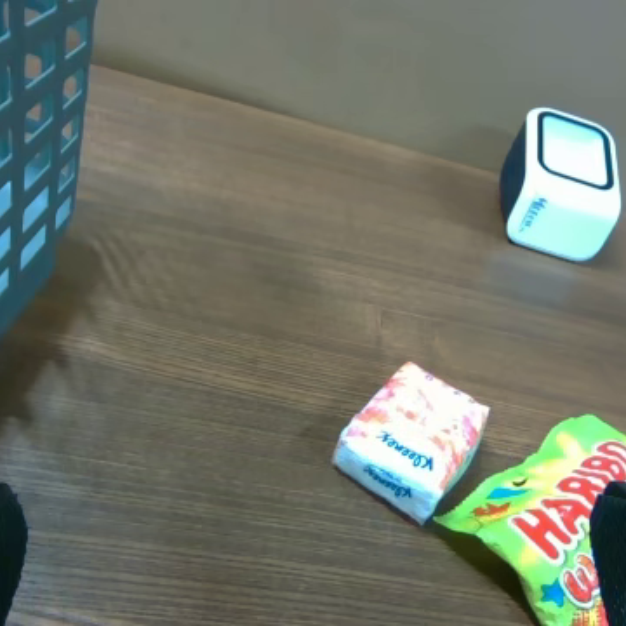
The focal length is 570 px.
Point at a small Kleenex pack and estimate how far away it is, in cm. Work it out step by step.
Pixel: (407, 444)
Endpoints: (365, 407), (461, 470)
Apparent size = √((461 - 365)² + (470 - 407)²) = 115 px
Real size ≈ 5.4 cm
Distance from the camera = focal length · real size / apparent size = 570 · 5.4 / 115 = 26.8 cm
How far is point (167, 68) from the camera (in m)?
0.571
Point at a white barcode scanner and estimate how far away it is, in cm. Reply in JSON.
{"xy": [559, 183], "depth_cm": 47.2}
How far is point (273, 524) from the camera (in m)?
0.251
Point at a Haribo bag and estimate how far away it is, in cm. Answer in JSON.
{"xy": [524, 512], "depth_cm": 25.8}
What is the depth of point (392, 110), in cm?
58.5
